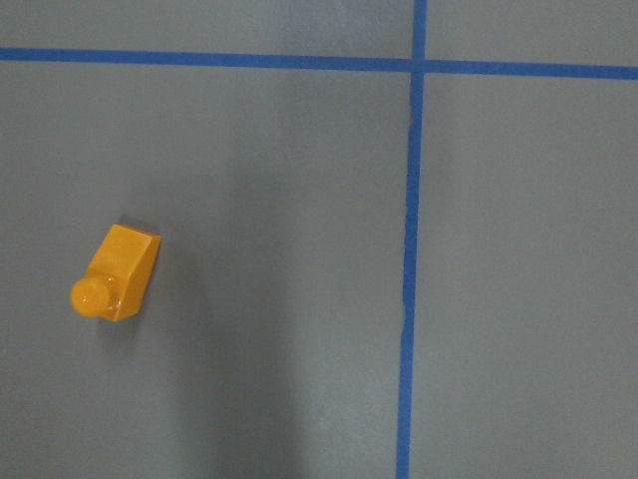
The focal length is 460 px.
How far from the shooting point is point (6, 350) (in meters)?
0.363

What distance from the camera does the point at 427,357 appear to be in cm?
35.6

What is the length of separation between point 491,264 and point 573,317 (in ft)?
0.245

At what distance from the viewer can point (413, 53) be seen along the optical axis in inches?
13.97

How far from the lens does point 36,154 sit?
361mm

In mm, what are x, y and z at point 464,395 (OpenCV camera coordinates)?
(111, 121, 355)

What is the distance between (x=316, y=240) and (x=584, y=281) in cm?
20.8

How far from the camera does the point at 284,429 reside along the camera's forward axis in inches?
14.09

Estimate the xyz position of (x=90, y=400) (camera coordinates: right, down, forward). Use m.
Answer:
(-0.181, 0.128, 0.361)

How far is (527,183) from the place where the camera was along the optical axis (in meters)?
0.354

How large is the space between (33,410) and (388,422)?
279mm

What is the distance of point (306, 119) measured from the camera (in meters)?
0.357

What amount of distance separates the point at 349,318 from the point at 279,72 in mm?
198

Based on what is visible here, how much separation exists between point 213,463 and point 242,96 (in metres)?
0.286

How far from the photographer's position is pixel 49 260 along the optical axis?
14.28 inches

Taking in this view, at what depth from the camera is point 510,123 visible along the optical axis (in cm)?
35.4

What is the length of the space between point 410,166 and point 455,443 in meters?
0.217

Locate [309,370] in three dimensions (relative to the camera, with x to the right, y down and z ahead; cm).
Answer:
(-0.8, 10.3, 35.7)
